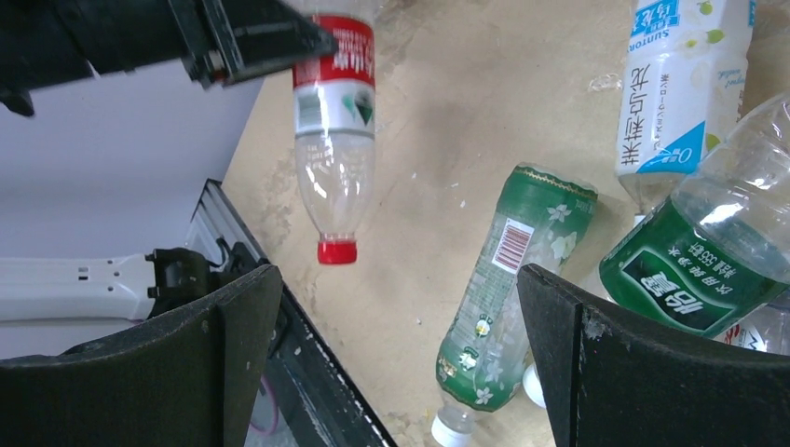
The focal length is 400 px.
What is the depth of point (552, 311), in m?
0.12
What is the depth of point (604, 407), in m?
0.09
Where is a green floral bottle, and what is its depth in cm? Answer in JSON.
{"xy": [547, 202], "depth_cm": 26.2}
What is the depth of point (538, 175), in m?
0.27
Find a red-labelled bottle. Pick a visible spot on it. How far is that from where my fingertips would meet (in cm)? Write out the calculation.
Where the fingertips would meet: pixel (398, 271), depth ≈ 15.0 cm
Red-labelled bottle: pixel (333, 78), depth ≈ 30.0 cm
Forward = object depth - fingertip depth = 30.0 - 15.0 = 15.0 cm
Right of the fingertips ≈ -5.0 cm
Down from the fingertips ≈ -12.8 cm
Distance = sqrt(forward^2 + right^2 + down^2) = sqrt(15.0^2 + (-5.0)^2 + (-12.8)^2) = 20.3 cm
